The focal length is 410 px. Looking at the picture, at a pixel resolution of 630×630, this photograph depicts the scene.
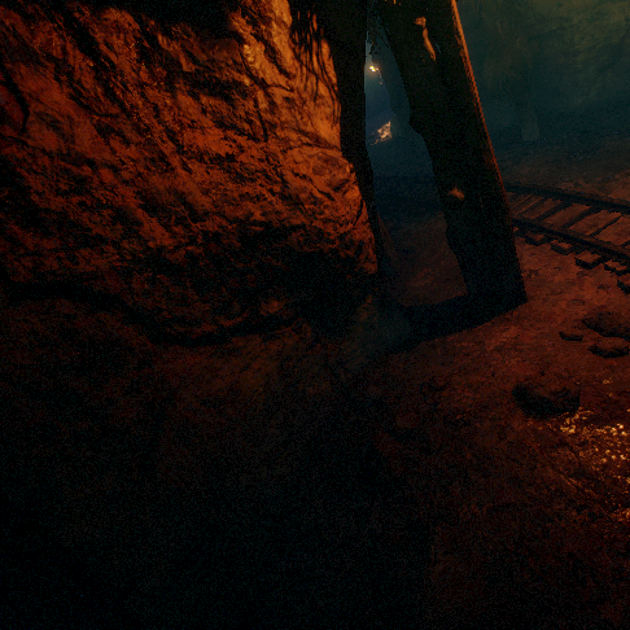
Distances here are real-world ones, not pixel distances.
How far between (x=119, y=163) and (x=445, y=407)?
3.06 metres

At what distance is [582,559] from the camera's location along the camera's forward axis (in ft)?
8.29

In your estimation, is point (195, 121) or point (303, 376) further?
point (303, 376)

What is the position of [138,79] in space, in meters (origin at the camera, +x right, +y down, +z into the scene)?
(-1.02, -1.37, 2.36)

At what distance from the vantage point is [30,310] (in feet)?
7.68

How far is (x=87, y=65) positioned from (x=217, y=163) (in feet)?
2.78

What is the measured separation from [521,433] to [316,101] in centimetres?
295

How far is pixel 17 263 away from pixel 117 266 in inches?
19.1

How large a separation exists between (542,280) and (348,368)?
232 centimetres

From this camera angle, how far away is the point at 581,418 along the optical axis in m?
3.05

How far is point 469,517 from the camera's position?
2926mm

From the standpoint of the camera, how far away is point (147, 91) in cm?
240

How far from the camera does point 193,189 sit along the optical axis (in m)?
2.68

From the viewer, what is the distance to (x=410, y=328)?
4716 mm

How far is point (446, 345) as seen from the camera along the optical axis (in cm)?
443

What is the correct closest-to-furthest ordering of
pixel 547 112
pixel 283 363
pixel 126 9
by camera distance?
pixel 126 9
pixel 283 363
pixel 547 112

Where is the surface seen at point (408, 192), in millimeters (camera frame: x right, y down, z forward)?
(1801, -2351, 7711)

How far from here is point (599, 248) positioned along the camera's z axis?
4229mm

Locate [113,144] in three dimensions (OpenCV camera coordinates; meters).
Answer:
(-1.14, -0.97, 2.34)

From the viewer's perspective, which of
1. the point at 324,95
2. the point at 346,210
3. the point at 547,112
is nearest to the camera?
the point at 324,95

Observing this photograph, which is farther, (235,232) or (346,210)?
(346,210)

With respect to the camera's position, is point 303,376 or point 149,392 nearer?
point 149,392

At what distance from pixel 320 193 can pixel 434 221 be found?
3.67 meters
